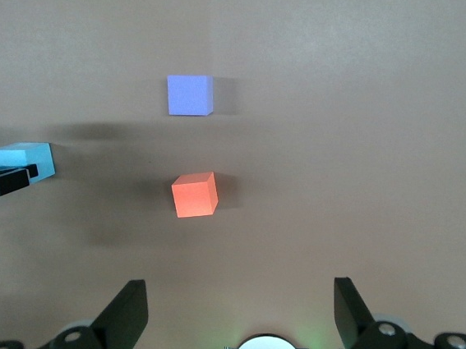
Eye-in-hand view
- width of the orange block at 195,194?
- 0.077 meters.
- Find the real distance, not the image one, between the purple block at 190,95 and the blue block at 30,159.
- 0.306 meters.
